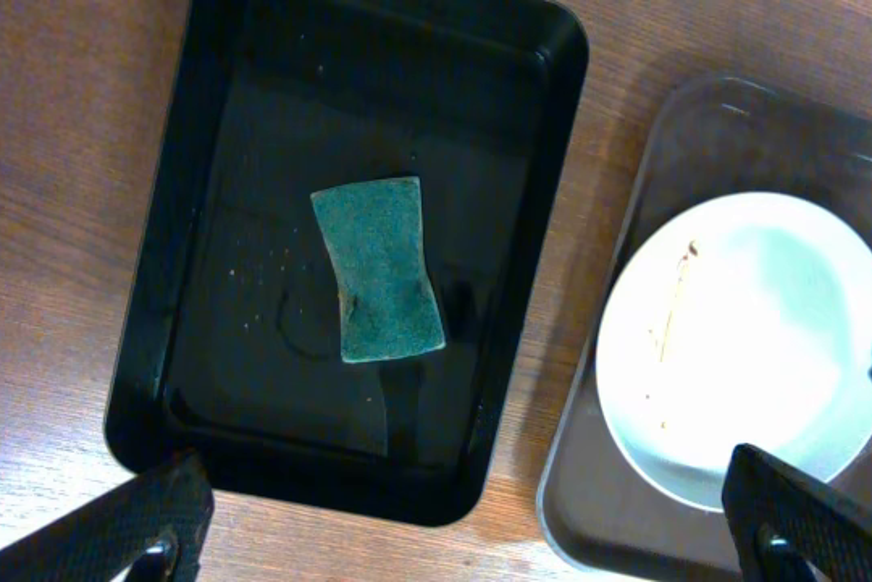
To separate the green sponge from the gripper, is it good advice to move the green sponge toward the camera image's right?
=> no
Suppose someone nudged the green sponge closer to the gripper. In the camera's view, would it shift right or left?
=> right
